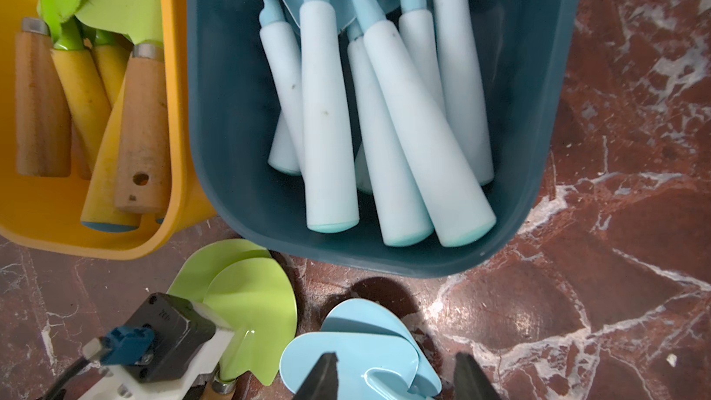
[request] To avoid a collision with the white handle at column 453, row 27, should the gripper sidestep left or right?
a. left
b. right
[reply] a
[request] Which lateral side of the fingertips, as seen in the photo, is the light wooden handle at column 144, row 168 on?
a. right
b. left
[reply] b
[request] To land on the light wooden handle at column 144, row 168, should the white handle at column 453, row 27 move up or down on screen?
a. down
b. up
[reply] a
[request] Does 7.9 centimeters of forward motion undershoot the white handle at column 453, row 27, in terms of where the gripper's fingertips end up?
a. Yes
b. No
[reply] a
